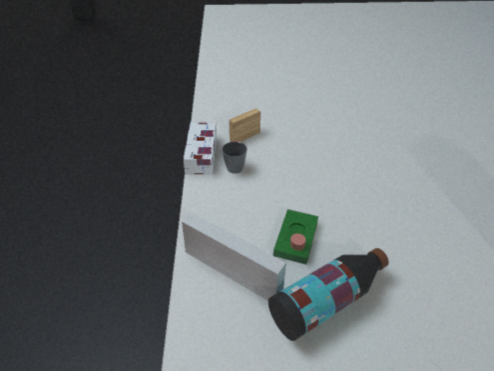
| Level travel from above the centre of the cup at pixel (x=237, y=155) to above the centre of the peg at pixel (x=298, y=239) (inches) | 8.9 |
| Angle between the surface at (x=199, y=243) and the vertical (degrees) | 0 |
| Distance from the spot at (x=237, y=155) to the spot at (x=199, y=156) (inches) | 3.1 |
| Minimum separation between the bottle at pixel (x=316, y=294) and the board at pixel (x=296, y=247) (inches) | 1.4 |
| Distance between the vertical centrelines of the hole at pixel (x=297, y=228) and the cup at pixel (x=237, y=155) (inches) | 7.8 |
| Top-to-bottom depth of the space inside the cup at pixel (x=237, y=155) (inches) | 1.5 |
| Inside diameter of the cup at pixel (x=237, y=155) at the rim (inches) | 1.8 |
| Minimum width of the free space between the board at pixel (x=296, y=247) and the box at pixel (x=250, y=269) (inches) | 2.0 |
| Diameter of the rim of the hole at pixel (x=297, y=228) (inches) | 1.1 |
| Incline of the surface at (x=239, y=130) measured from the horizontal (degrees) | 90 |
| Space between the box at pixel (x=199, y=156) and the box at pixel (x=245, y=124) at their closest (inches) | 1.1 |
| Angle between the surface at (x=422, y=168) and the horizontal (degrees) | 0 |
